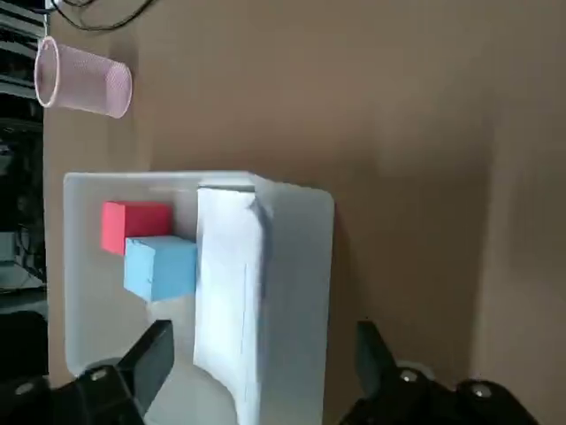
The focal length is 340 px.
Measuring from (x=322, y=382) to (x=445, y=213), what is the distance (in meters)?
0.175

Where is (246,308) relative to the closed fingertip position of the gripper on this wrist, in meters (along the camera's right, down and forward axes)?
(-0.032, 0.044, 0.201)

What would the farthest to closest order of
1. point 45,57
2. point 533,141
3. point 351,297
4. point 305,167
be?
point 45,57
point 305,167
point 351,297
point 533,141

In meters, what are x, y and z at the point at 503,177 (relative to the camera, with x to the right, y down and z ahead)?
(0.136, -0.025, 0.211)

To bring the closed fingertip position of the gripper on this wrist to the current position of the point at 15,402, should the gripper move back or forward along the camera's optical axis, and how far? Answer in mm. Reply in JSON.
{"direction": "back", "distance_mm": 69}

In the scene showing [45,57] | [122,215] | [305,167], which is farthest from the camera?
[45,57]

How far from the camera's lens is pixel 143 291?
373mm

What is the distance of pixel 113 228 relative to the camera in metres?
0.411

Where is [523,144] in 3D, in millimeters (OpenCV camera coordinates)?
(143, -44, 204)

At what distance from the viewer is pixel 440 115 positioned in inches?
9.18

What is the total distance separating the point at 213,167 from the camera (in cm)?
38.7

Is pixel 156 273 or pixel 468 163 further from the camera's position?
pixel 156 273

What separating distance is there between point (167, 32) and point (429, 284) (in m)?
0.429

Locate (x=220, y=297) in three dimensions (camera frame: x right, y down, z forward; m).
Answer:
(-0.071, 0.088, 0.382)

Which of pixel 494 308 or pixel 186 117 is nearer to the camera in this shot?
pixel 494 308

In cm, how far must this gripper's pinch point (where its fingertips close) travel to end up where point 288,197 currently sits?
9.9

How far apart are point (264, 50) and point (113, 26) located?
0.336m

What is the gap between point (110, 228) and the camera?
1.372 feet

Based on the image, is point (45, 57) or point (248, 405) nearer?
point (248, 405)

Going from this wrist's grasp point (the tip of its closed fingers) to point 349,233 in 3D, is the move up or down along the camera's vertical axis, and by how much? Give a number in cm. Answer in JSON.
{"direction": "up", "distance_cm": 3.8}

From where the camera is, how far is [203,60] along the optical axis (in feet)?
1.289

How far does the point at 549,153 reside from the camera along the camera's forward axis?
0.196 metres

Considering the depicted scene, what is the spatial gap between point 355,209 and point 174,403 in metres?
0.271

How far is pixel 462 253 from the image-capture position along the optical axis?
0.746 feet

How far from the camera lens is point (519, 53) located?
0.670ft

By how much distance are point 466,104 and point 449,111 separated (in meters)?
0.011

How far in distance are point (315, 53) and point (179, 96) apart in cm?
20.2
